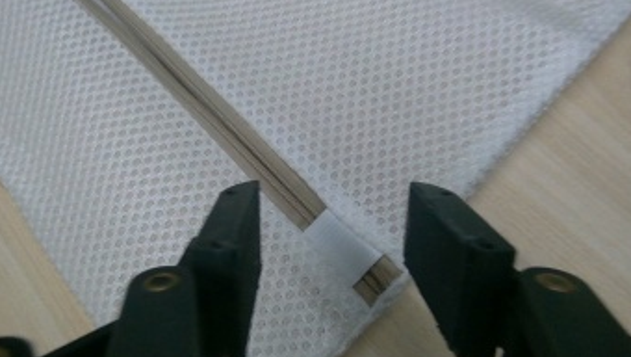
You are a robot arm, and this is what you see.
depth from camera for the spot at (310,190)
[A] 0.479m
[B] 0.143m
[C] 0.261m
[B]
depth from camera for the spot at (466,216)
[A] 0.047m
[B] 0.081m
[B]
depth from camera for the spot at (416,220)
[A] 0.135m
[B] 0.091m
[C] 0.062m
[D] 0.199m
[B]
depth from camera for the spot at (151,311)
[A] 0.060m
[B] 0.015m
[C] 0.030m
[A]
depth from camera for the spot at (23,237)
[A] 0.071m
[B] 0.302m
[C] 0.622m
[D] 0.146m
[D]
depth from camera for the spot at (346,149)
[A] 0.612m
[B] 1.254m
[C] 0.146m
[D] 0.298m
[C]
